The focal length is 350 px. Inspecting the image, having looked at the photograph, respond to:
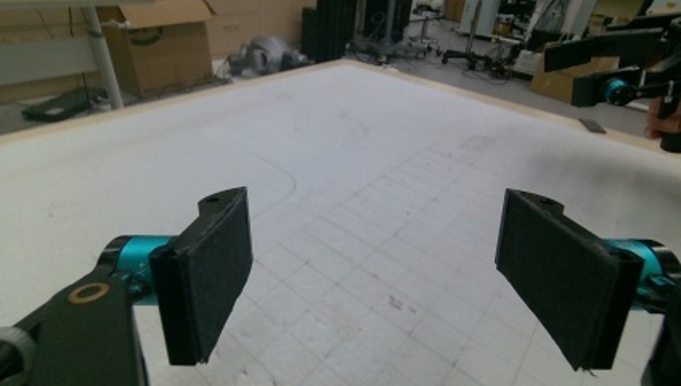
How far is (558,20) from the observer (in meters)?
2.948

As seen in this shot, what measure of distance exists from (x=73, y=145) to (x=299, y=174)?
206 mm

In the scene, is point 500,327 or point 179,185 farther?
point 179,185

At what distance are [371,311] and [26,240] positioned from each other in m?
0.212

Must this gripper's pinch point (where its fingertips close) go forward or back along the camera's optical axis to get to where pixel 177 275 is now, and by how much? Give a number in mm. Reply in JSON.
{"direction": "back", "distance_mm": 50}

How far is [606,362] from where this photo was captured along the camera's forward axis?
0.221ft

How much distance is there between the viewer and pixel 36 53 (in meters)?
1.450

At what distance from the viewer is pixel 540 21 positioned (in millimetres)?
3066

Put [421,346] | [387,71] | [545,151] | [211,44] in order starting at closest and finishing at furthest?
[421,346] < [545,151] < [387,71] < [211,44]

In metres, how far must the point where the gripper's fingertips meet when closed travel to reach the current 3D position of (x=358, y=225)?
0.131

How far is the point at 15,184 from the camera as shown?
256 millimetres

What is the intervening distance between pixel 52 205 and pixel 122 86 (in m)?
2.399

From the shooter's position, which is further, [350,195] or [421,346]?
[350,195]

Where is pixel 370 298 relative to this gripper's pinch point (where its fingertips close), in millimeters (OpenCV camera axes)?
(7, 50, 79)

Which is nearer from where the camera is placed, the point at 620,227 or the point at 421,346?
the point at 421,346

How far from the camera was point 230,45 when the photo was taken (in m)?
2.775

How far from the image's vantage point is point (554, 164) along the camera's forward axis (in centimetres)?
34.4

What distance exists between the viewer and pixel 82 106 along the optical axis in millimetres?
1891

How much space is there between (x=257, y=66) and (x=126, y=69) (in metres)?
0.815

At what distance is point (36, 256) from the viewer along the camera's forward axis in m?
0.200

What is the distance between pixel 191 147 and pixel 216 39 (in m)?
2.731

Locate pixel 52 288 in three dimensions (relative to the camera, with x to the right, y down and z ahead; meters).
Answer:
(-0.153, 0.051, 0.183)

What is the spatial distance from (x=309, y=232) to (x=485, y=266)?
4.54 inches

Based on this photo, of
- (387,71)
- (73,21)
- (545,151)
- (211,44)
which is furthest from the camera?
(211,44)

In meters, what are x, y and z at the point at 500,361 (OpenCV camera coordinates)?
(0.077, 0.081, 0.166)

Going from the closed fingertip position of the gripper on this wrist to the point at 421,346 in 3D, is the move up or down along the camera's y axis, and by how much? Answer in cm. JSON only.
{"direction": "down", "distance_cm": 6.8}

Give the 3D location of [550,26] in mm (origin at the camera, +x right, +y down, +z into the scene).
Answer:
(1825, -1452, 3015)
